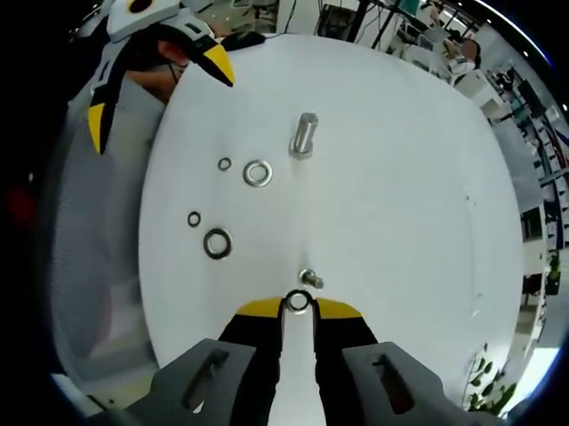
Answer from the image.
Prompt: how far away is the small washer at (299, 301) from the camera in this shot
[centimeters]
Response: 13.0cm or so.

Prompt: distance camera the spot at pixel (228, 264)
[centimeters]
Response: About 20.0cm.

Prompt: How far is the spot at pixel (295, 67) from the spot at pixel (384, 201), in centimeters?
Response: 30.1cm

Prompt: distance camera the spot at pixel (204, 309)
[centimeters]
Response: Roughly 18.5cm.

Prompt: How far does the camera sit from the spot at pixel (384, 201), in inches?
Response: Maybe 9.4in.

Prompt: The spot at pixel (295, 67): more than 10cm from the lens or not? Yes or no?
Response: yes

